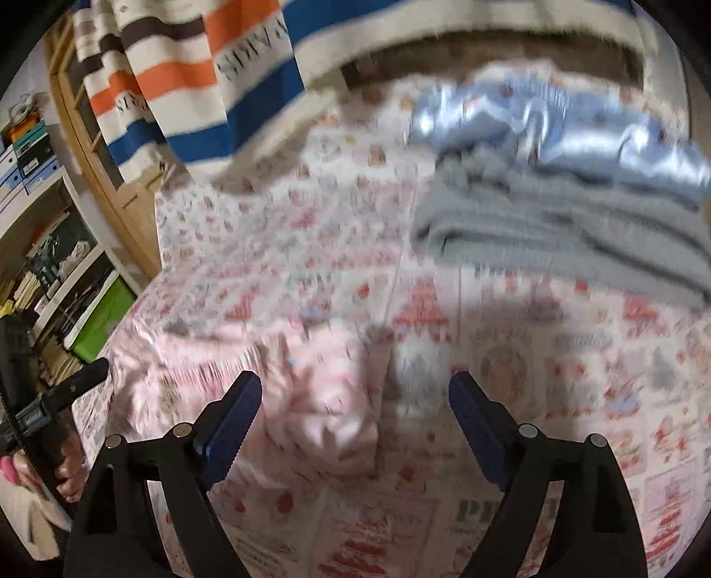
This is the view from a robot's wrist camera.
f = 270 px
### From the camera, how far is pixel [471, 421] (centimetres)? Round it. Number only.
8

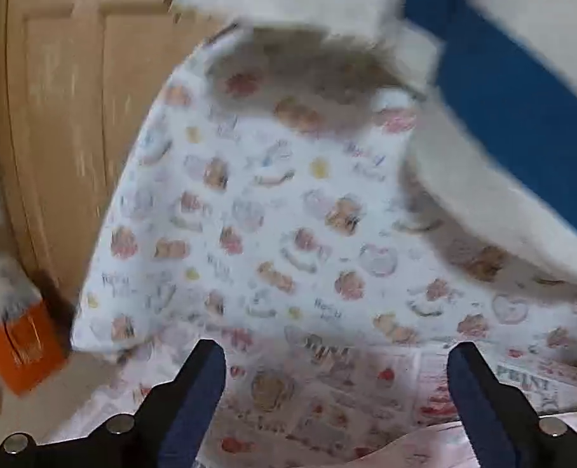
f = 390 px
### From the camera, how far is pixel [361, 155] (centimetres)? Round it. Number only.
30

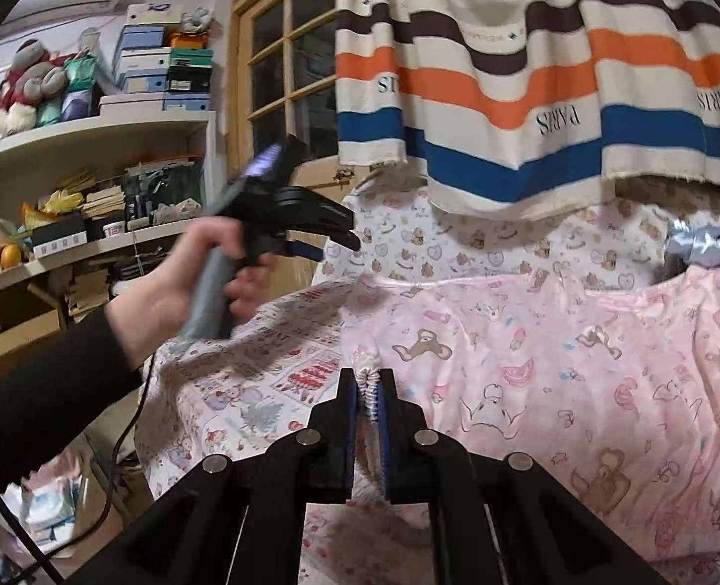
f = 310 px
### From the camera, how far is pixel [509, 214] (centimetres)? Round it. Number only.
43

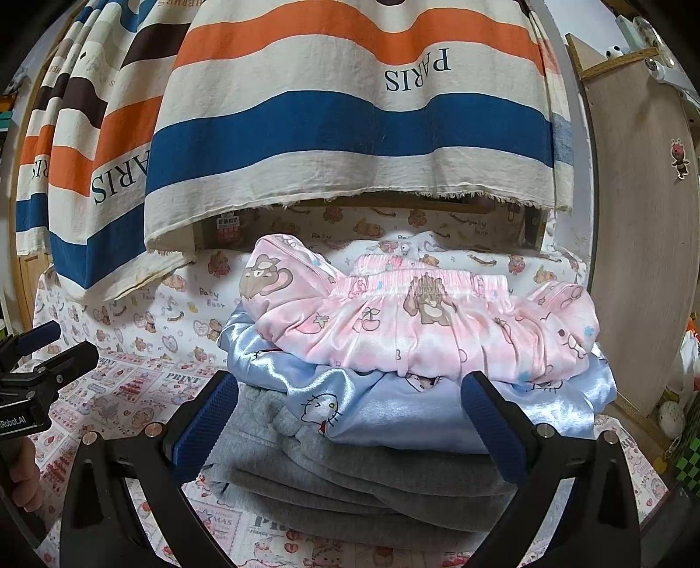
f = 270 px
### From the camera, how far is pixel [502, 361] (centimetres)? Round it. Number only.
12

